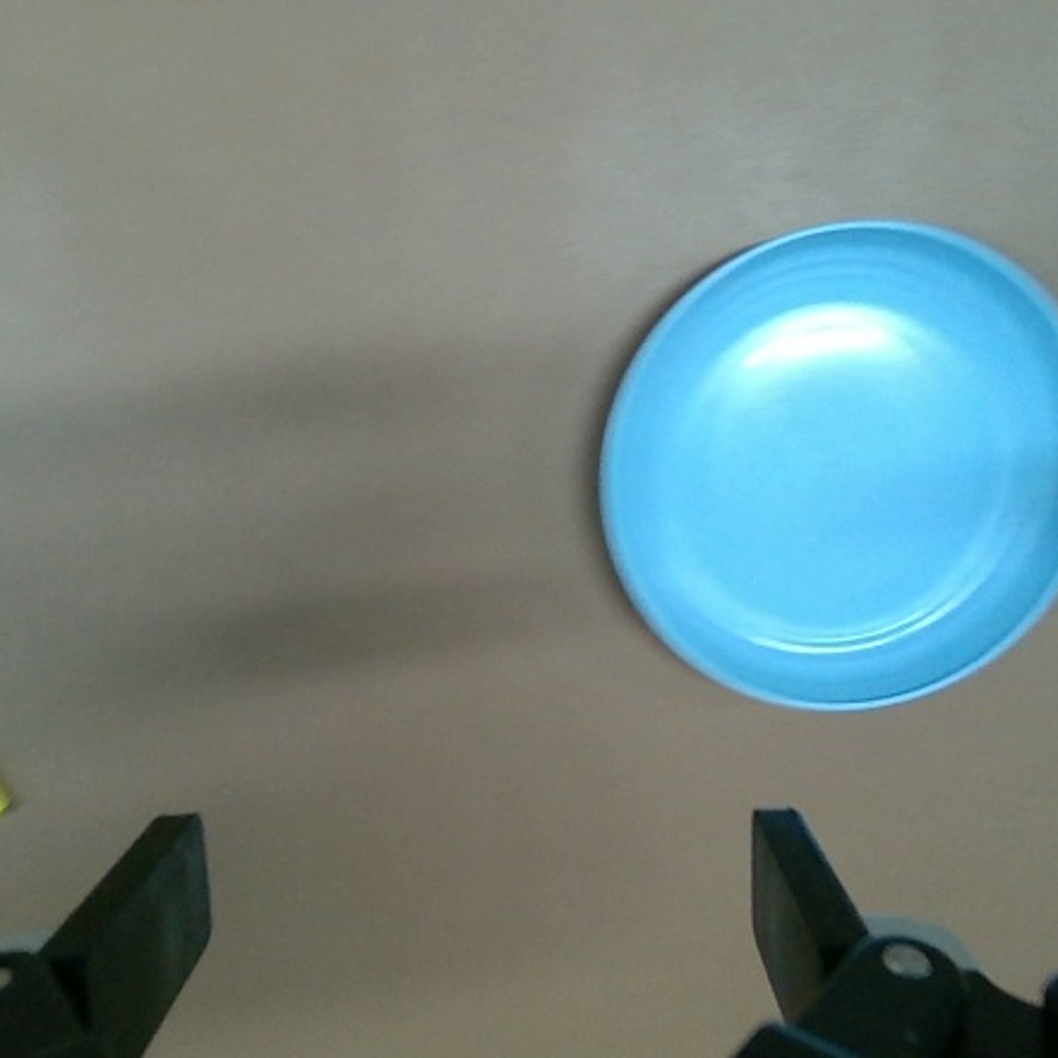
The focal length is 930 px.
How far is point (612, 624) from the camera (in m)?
0.404
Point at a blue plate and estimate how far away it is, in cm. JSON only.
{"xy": [855, 452], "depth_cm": 38.7}
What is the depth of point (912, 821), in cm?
42.5
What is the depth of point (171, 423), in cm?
38.6
